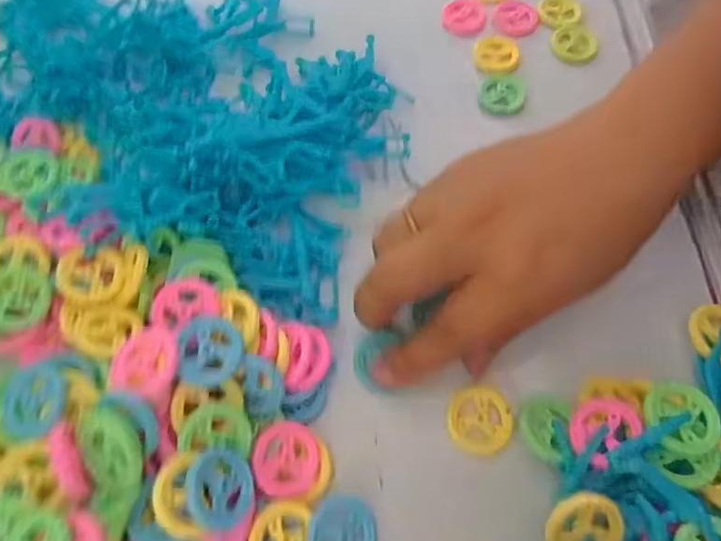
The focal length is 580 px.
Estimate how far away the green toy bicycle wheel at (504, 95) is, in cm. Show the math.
Opposite edges: (478, 95), (525, 95)
Real size ~ 3.0 cm
Size in the image = 525 - 478 = 47 px
Distance = focal length * real size / size in the image = 580 * 3.0 / 47 = 37.0 cm
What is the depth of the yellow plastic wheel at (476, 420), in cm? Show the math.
Opposite edges: (481, 384), (481, 457)
Real size ~ 3.3 cm
Size in the image = 457 - 384 = 73 px
Distance = focal length * real size / size in the image = 580 * 3.3 / 73 = 26.2 cm
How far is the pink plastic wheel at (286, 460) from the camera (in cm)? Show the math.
Opposite edges: (284, 420), (284, 499)
Real size ~ 3.4 cm
Size in the image = 499 - 420 = 79 px
Distance = focal length * real size / size in the image = 580 * 3.4 / 79 = 25.0 cm
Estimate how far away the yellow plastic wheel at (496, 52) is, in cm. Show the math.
Opposite edges: (473, 55), (520, 55)
Real size ~ 3.0 cm
Size in the image = 520 - 473 = 47 px
Distance = focal length * real size / size in the image = 580 * 3.0 / 47 = 37.0 cm
